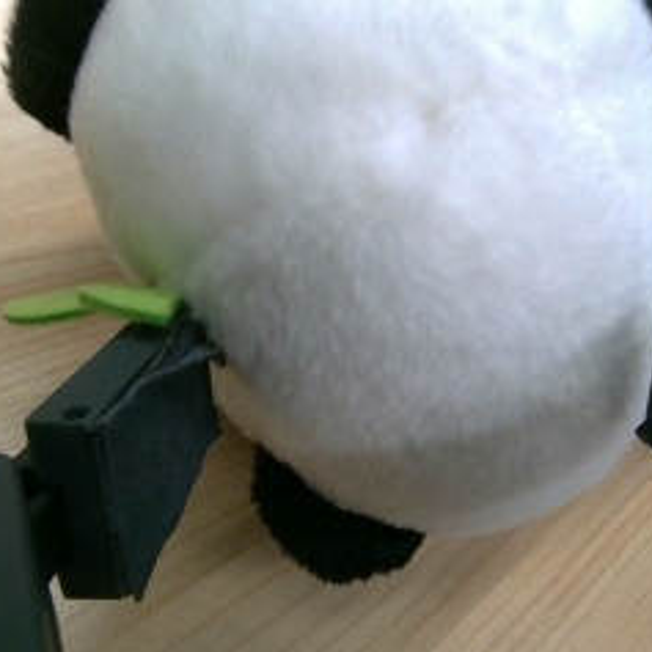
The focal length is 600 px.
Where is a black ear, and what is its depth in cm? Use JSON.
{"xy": [339, 543], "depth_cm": 13.1}
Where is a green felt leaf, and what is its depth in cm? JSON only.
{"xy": [147, 306], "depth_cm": 9.1}
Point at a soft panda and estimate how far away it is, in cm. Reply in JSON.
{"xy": [425, 185], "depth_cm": 9.5}
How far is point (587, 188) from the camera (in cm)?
10.1
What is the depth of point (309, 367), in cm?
10.2
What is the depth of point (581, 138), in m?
0.100
